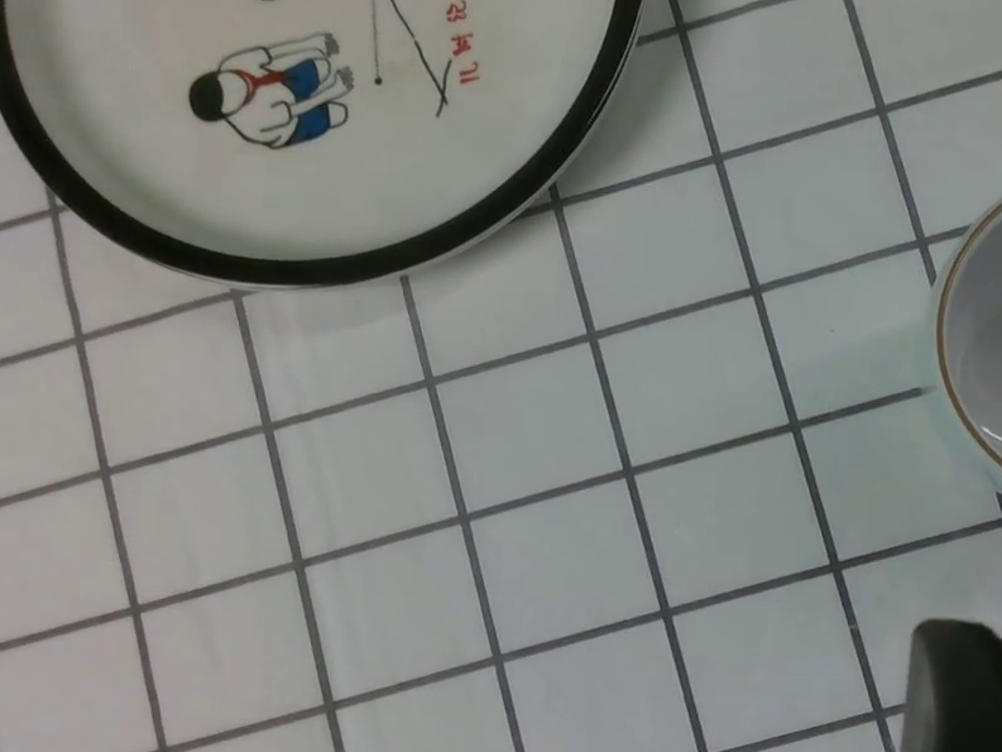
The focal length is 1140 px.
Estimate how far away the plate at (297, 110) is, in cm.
31.5
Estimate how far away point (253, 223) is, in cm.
31.4
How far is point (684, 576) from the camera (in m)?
0.304
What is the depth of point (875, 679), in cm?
30.0
